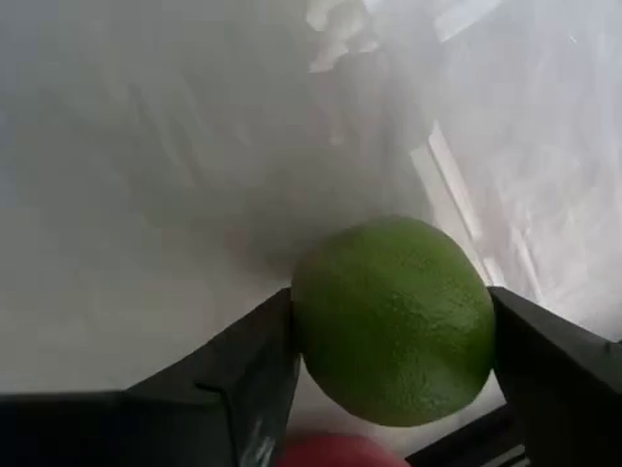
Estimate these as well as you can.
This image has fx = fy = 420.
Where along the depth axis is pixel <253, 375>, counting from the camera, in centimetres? 7.0 cm
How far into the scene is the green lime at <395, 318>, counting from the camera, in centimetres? 8.1 cm
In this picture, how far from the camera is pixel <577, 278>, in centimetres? 14.3 cm
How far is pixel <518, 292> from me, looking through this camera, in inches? 5.6 in
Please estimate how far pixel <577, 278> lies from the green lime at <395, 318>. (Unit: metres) 0.101 m
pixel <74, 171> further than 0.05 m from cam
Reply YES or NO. YES
